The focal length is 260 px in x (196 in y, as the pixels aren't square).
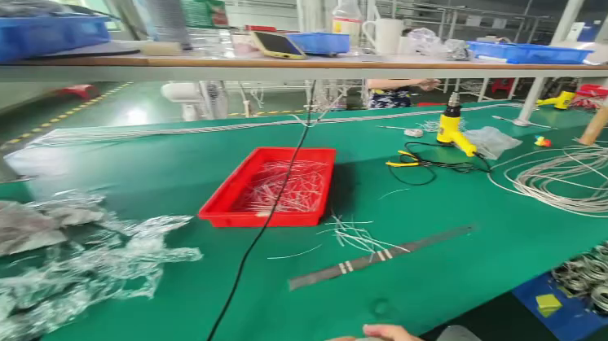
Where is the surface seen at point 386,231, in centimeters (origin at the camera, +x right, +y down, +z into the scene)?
(18.4, 18.3, 59.5)

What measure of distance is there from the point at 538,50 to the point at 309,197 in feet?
2.886

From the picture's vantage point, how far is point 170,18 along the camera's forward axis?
0.506 m

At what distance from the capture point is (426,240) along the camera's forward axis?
54.5cm

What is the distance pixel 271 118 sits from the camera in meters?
1.430

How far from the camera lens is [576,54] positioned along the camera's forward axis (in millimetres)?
558

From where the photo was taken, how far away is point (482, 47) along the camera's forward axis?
0.652 m

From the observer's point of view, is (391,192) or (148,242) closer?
(148,242)

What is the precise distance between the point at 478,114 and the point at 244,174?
1292mm

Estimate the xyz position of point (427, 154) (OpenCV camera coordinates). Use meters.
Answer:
(0.441, -0.069, 0.887)

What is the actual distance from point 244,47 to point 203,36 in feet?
0.217

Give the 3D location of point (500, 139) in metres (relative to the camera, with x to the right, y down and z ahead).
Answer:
(0.841, -0.163, 0.950)

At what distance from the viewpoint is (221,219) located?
65.2 cm

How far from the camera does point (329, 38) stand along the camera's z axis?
519 millimetres

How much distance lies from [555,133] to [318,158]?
1.214 meters

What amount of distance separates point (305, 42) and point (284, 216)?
51.3 centimetres

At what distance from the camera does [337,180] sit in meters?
0.833

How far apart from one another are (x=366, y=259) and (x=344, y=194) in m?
0.258

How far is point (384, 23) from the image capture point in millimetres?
652
